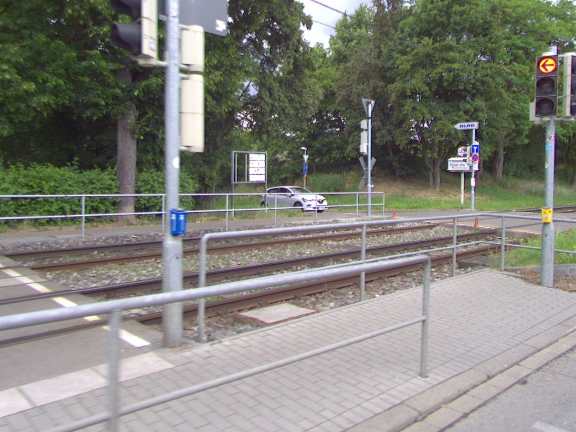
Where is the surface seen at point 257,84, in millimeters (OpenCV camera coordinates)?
(-1185, -4820, 18385)

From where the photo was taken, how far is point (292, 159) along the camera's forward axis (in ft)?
141

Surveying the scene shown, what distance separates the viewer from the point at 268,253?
995 cm

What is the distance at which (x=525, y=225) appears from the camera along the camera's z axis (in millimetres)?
15689

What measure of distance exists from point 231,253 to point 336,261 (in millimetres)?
2110

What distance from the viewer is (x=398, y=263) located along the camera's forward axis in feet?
27.2

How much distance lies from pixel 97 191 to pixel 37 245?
3.56m

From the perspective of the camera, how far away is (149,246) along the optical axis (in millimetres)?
10562

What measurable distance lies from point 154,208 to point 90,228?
282 centimetres

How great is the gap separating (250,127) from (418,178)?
17155 millimetres

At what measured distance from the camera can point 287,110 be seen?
2000cm

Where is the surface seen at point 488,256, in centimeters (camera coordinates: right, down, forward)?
(361, 70, 903)

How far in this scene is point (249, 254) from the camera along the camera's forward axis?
382 inches

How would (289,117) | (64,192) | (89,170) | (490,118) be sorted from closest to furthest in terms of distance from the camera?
(64,192) → (89,170) → (289,117) → (490,118)

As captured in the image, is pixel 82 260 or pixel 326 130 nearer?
pixel 82 260

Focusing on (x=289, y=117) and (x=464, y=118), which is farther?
(x=464, y=118)

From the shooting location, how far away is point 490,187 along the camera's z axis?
3588 cm

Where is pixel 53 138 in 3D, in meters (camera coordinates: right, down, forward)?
(-7.28, -2.29, 14.79)

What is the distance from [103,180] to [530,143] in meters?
38.8

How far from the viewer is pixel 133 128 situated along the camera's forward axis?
13543 mm

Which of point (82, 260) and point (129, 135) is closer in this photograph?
point (82, 260)

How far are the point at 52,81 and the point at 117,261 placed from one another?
6.04m

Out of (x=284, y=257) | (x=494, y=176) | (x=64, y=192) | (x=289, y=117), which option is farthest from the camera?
(x=494, y=176)
